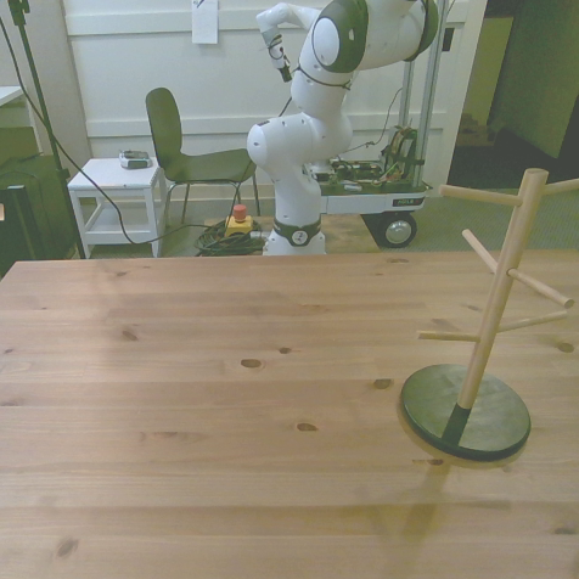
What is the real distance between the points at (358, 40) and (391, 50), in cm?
7.2
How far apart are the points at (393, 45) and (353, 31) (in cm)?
8.3
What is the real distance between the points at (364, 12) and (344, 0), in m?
0.04
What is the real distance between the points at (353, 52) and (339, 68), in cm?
3.5
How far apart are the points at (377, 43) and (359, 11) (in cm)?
5.8
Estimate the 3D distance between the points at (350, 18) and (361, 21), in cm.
1.7
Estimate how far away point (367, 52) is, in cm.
74.1
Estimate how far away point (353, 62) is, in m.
0.75
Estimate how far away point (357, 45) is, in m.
0.72
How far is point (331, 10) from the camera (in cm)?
71.8
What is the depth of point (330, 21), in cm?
72.1
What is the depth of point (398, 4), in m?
0.70
